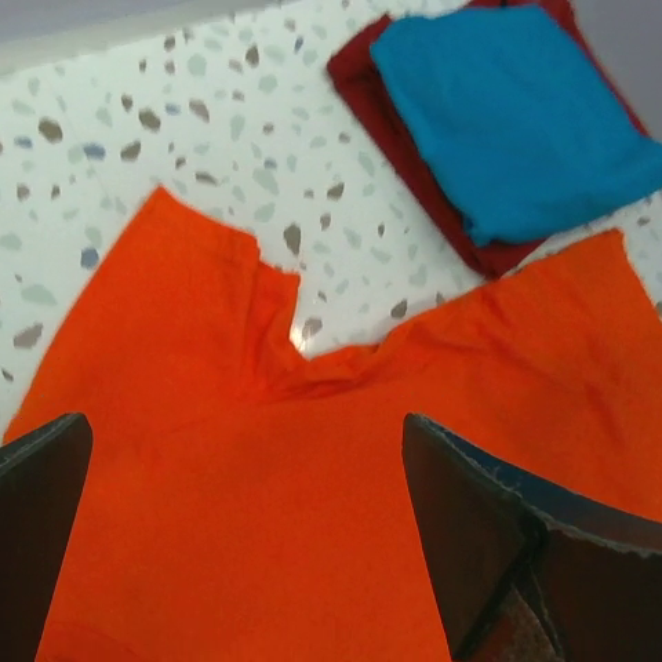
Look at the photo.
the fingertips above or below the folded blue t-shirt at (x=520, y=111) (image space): Below.
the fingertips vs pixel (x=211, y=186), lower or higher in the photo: Lower.
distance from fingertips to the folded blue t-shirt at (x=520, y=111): 0.40 m.
